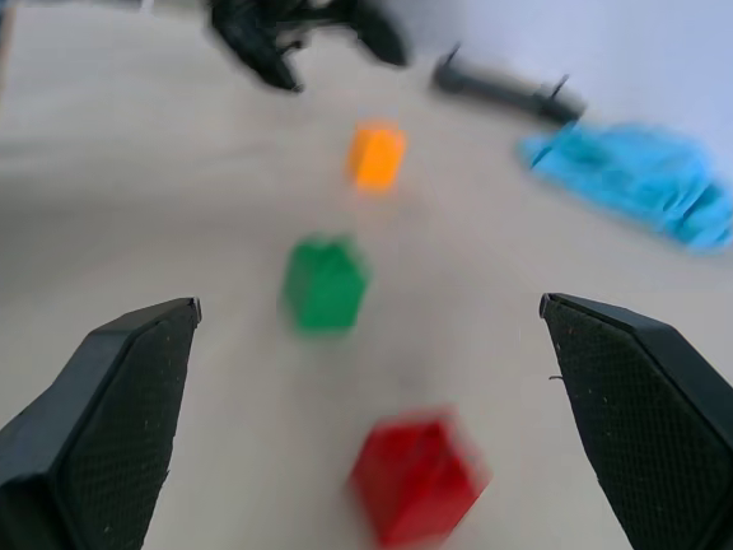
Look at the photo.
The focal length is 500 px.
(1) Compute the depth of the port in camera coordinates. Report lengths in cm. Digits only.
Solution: Port not visible.
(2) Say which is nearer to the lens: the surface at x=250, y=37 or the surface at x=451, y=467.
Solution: surface at x=451, y=467
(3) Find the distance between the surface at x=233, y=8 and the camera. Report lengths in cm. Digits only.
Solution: 27.2
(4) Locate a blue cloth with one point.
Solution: x=643, y=177
